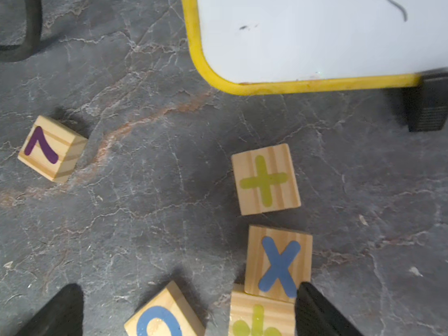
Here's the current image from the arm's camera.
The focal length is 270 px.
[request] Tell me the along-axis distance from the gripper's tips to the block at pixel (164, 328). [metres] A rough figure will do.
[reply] 0.02 meters
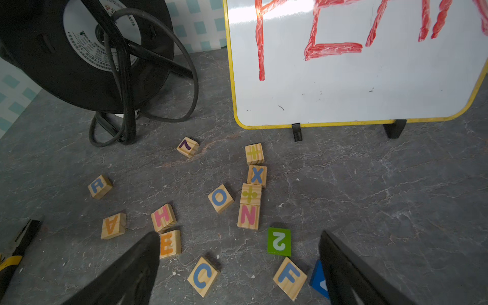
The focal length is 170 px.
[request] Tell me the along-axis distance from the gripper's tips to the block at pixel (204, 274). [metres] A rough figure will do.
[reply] 0.07 meters
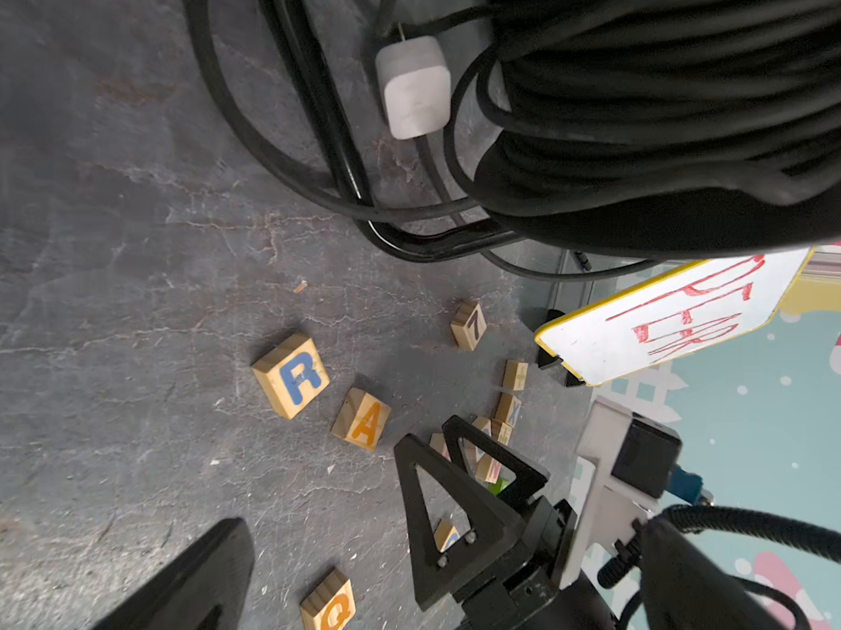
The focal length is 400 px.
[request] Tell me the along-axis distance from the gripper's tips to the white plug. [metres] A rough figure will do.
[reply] 0.18 meters
